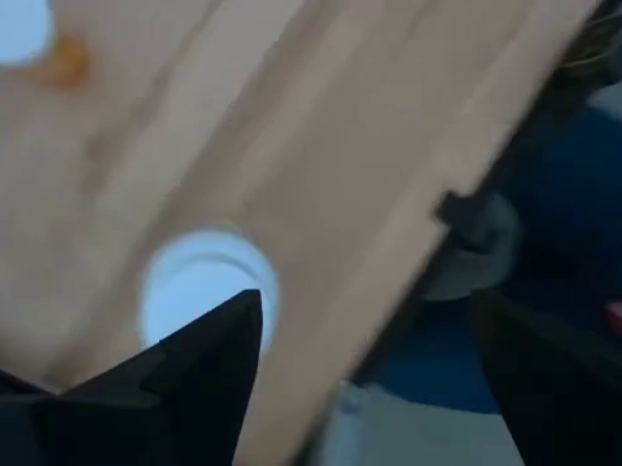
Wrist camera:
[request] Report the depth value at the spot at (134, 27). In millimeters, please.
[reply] Its depth is about 264 mm.
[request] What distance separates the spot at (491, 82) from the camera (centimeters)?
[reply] Roughly 31.5 cm.
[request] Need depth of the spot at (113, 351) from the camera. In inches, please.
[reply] It's roughly 11.2 in from the lens.
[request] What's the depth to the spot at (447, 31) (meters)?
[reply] It's roughly 0.303 m from the lens.
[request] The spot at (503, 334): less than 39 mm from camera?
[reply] no
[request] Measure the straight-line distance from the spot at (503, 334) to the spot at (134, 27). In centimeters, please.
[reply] Close to 27.5 cm.
